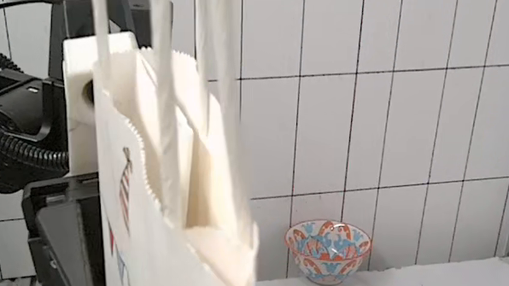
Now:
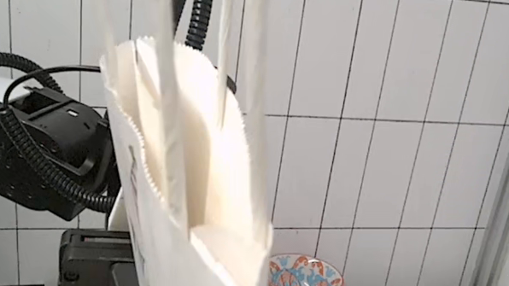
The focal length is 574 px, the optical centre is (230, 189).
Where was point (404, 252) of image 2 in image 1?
[435, 208]
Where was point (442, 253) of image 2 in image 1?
[477, 205]
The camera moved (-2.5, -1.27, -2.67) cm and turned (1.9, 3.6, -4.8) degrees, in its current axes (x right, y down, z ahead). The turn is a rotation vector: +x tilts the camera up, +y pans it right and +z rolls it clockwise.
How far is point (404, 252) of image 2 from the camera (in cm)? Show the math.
Match in image 1: (435, 208)
Lens distortion: small
Corrected for the turn = (435, 208) rotated by (-1.9, -3.6, 4.8) degrees = (393, 242)
Shift in x = 393 - 404 = -11 px
Pixels from centre = 393 - 230 = 163 px
Depth = (focal length · move right - pixels from centre · move ahead) / shift = (574 · (-2.5) - 163 · (-2.67)) / (-11) = (-1435 - (-435.21)) / (-11) = -999.79 / (-11) = 90.9 cm
